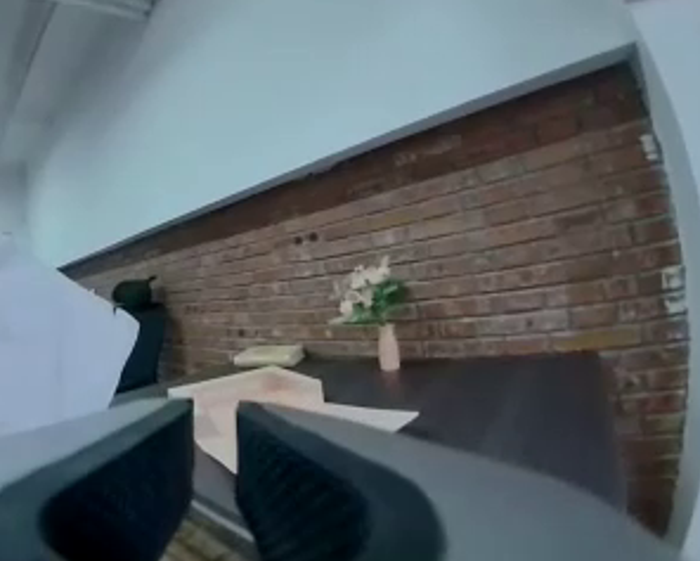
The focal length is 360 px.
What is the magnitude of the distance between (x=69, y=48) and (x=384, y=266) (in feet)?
9.691

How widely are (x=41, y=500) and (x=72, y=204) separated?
10.776ft

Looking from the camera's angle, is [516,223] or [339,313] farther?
[339,313]

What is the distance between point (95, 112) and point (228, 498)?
9.000 feet

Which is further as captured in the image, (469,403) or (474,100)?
(474,100)

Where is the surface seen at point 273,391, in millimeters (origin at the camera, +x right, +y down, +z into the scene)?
(-206, 321, 1002)

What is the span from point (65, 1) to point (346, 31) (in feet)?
5.475

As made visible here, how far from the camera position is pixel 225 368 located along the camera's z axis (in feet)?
4.325

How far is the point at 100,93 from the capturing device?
194.2 cm

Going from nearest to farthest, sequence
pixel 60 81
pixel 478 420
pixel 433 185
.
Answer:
pixel 478 420, pixel 433 185, pixel 60 81

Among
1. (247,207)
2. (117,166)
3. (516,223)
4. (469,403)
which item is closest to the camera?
(469,403)

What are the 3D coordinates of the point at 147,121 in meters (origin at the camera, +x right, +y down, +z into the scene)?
(-1.075, -0.880, 1.627)

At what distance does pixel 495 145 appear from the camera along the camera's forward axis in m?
0.998

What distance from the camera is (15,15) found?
4.590ft

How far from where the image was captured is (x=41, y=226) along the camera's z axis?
2.991 metres

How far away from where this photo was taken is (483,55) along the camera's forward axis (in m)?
0.846

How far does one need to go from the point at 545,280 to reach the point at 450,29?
70.5 cm

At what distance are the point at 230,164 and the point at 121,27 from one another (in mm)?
1676

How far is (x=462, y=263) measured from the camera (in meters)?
1.090

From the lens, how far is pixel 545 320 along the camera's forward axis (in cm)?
99.1

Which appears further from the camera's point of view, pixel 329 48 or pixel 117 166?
pixel 117 166

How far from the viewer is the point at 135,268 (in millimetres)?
2047

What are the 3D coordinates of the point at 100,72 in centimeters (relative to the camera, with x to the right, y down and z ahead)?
(-177.7, -157.3, 194.6)
